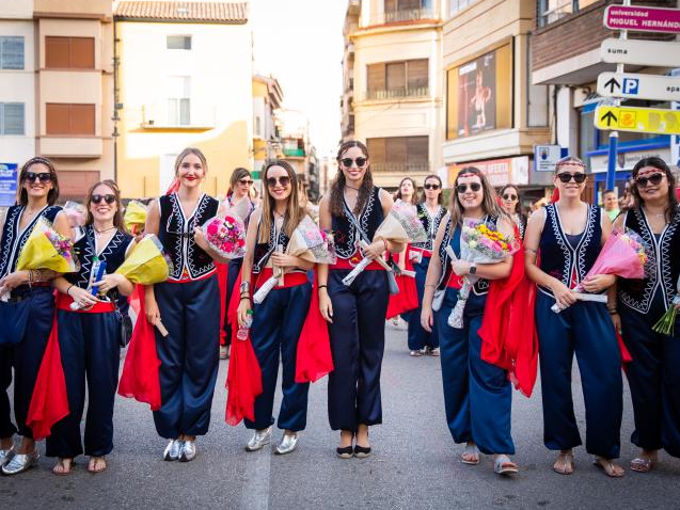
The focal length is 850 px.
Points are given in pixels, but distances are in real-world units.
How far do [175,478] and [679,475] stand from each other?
127 inches

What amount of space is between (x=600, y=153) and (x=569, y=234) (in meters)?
18.0

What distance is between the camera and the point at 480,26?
3055 centimetres

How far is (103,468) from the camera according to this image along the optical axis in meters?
5.53

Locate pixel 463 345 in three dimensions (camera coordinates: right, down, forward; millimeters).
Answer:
(841, 613, 5748)

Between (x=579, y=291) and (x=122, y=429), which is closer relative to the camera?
(x=579, y=291)

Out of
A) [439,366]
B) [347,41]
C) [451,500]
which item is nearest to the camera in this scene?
[451,500]

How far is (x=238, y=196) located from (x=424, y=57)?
39.3 meters

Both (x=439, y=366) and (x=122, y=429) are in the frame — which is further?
(x=439, y=366)

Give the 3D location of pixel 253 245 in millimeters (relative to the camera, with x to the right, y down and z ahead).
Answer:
(-616, -65, 6024)

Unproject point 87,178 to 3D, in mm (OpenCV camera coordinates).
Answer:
(-13380, -4036, 44741)

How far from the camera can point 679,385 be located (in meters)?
5.37

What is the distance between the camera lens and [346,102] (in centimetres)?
6357

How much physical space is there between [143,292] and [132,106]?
138 ft

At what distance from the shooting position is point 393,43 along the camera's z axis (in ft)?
158

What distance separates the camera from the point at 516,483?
17.3ft

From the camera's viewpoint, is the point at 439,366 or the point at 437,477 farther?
the point at 439,366

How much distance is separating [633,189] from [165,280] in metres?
3.22

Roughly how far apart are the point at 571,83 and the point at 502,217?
18974mm

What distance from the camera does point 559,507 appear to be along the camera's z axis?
15.8 feet

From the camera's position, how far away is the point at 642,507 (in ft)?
15.8

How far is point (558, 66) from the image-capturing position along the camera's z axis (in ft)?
72.8

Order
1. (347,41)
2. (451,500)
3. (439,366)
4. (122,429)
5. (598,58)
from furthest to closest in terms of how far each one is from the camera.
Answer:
(347,41) > (598,58) > (439,366) > (122,429) > (451,500)
